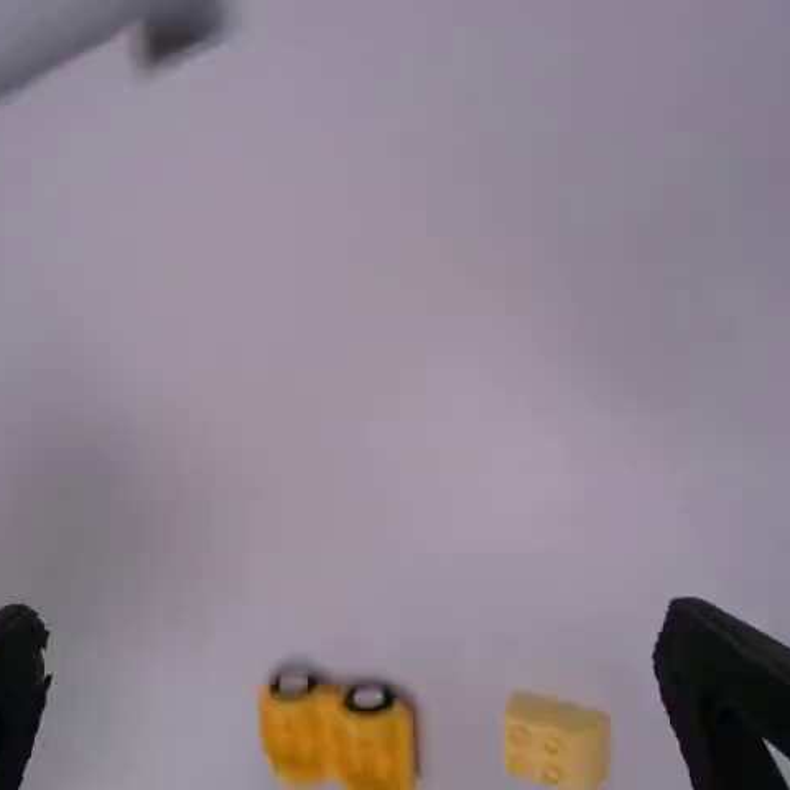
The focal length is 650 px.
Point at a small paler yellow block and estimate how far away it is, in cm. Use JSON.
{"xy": [557, 743], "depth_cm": 30.9}
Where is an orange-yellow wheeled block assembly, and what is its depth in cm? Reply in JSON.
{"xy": [334, 734], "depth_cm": 36.1}
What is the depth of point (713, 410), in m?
0.28
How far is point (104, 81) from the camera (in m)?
0.39
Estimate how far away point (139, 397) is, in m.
0.42
